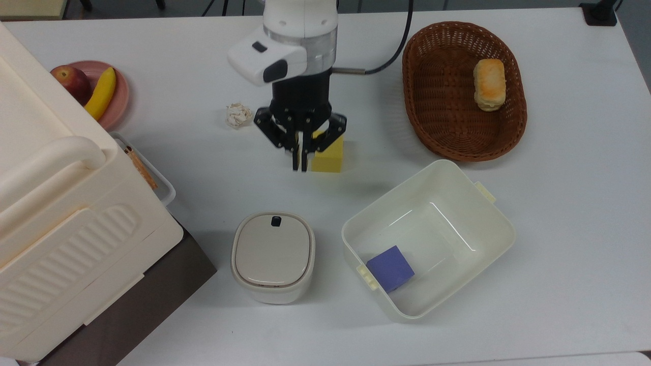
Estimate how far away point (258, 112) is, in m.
0.627
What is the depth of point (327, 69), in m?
0.575
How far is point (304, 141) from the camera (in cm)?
63.3
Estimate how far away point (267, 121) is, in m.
0.624
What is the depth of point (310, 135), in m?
0.624
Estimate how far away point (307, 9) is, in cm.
48.0
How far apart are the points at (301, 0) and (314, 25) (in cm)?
3.1
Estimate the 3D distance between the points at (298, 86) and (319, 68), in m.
0.034
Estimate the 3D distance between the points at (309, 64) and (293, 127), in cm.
11.6
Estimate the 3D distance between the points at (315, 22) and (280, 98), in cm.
11.3
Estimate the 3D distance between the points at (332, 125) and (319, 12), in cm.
17.1
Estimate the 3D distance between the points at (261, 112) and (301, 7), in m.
0.181
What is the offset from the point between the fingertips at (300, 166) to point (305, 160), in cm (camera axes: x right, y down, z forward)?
0.9, -0.9, -2.5
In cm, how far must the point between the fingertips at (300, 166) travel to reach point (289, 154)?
3.3
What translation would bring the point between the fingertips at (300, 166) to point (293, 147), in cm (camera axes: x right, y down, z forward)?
-0.7, -2.7, -4.1
